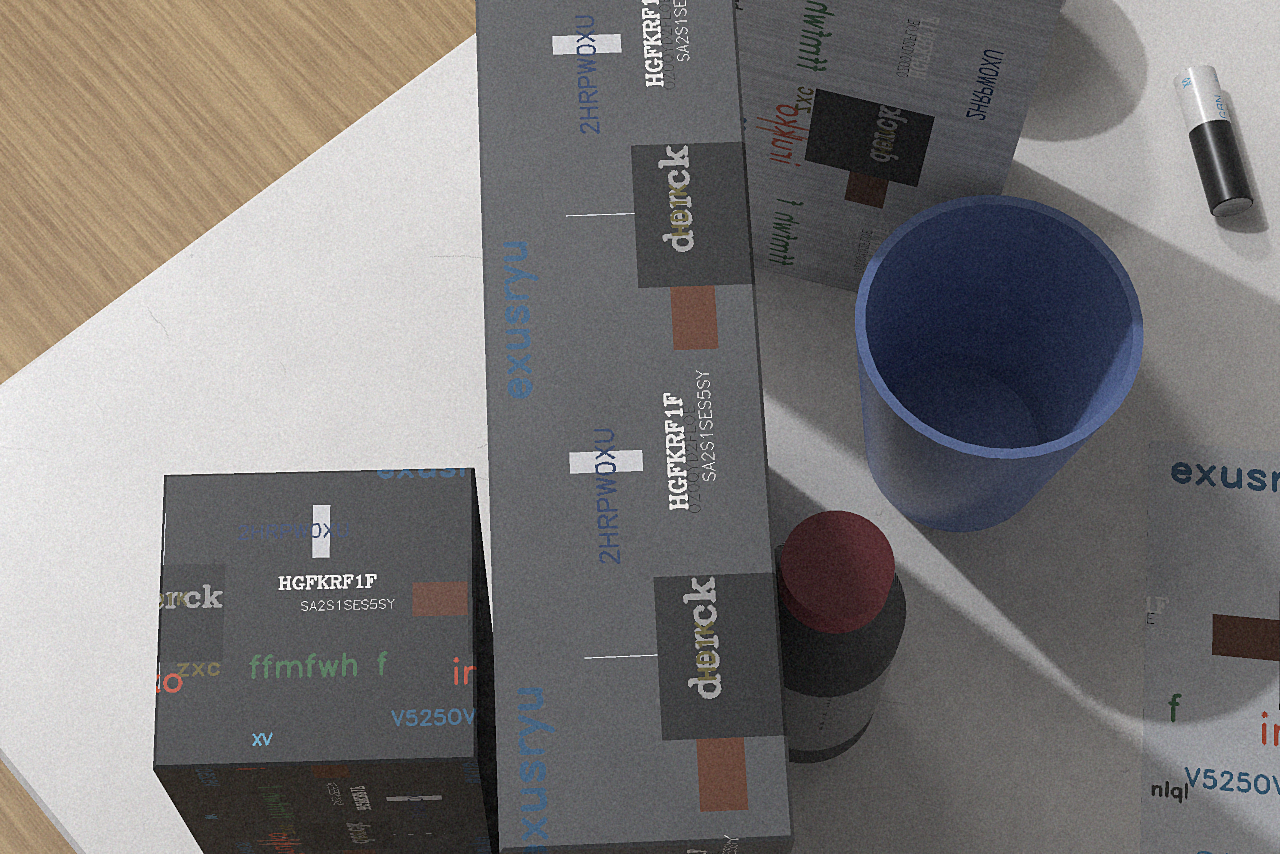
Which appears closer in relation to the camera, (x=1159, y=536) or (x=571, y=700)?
(x=571, y=700)

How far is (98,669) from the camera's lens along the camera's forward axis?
80.0cm

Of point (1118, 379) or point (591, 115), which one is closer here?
point (591, 115)

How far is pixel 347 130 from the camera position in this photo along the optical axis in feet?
2.86

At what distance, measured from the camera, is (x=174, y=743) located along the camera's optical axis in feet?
1.92

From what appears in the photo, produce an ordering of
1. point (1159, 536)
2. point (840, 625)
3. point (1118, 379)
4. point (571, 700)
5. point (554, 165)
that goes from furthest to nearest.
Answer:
1. point (1159, 536)
2. point (1118, 379)
3. point (840, 625)
4. point (554, 165)
5. point (571, 700)

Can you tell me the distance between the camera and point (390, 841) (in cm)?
65.3

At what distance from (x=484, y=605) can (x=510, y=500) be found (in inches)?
5.59

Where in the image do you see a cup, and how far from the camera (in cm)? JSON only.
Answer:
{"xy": [988, 355], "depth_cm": 82.8}

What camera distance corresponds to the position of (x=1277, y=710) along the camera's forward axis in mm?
802

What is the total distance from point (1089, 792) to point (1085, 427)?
12.5 centimetres

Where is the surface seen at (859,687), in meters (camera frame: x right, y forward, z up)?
(0.061, 0.725, -0.072)

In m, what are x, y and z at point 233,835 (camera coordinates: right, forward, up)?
(-0.099, 0.642, -0.100)

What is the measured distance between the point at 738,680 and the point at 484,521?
319mm

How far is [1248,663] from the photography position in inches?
31.77

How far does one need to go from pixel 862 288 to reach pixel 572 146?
21.1cm

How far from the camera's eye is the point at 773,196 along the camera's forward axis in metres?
0.81

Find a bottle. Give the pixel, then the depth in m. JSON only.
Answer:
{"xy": [835, 629], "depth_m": 0.693}

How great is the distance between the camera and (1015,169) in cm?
87.0
